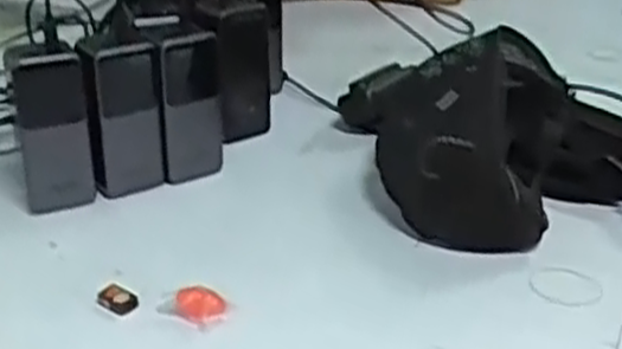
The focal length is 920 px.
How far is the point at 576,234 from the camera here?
757 mm

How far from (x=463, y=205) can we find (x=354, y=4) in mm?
397

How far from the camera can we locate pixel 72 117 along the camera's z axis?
28.94 inches

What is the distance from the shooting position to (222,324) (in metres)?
0.61

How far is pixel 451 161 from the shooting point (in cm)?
73.0

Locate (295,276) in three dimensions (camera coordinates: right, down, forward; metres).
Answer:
(-0.011, 0.070, 0.636)

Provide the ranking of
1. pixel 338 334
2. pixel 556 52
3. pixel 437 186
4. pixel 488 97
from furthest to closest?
pixel 556 52 → pixel 488 97 → pixel 437 186 → pixel 338 334

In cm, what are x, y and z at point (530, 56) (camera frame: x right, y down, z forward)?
(20.6, -11.1, 85.7)

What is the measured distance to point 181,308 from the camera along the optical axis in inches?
24.60

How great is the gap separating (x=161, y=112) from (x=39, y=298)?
0.20m

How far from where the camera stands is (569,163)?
82.3 centimetres

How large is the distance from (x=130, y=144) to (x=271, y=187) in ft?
0.41

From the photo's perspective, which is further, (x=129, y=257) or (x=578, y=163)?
(x=578, y=163)

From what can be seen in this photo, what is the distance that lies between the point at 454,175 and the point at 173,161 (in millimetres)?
243

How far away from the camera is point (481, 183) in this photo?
715mm

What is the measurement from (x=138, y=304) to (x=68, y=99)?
18.5 centimetres

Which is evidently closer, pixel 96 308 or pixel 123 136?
pixel 96 308

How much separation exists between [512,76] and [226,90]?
0.864 feet

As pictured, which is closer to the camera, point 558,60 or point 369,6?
point 369,6

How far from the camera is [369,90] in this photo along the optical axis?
2.859 ft

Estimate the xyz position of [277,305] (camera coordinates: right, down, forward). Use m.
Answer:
(-0.022, 0.087, 0.613)

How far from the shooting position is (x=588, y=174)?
827 millimetres

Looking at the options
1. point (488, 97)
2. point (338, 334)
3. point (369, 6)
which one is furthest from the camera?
point (369, 6)
